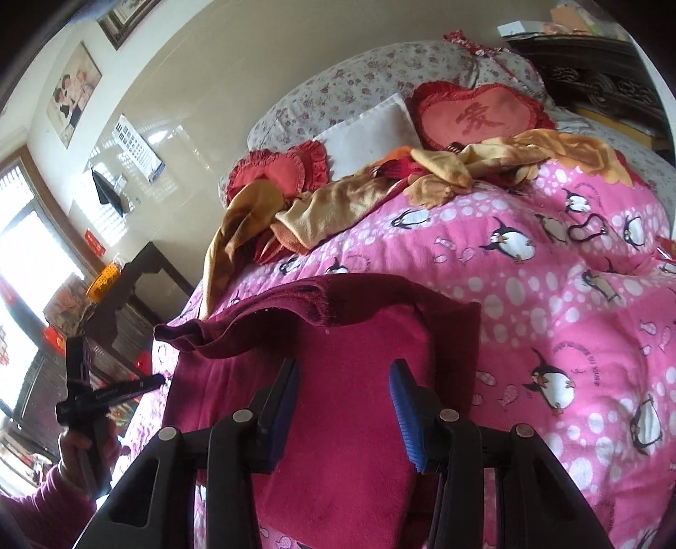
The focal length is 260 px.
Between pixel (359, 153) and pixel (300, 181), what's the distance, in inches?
The vector from pixel (359, 153) to pixel (300, 181) has a length of 7.2 in.

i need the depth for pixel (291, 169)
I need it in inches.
In camera coordinates, pixel (291, 169) has a depth of 26.9 in.

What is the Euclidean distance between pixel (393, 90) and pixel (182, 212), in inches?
distance from pixel (393, 90) to pixel (182, 212) is roughly 53.5 in

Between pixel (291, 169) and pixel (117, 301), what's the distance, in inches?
The vector from pixel (291, 169) to pixel (117, 301) has a length of 54.4 in.

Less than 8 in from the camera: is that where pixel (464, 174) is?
no

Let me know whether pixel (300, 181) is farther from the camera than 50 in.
no

